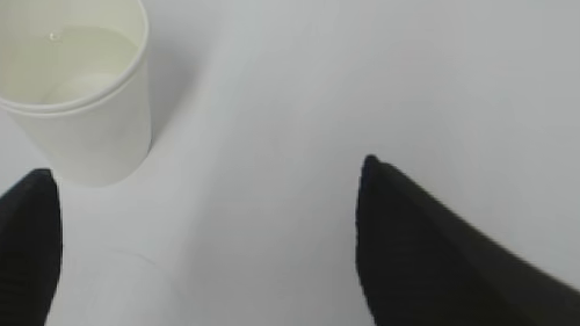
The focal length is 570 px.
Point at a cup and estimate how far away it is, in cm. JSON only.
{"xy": [55, 43], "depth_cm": 28.2}
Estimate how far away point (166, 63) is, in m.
0.329
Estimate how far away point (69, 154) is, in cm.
24.9
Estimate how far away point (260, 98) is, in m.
0.311
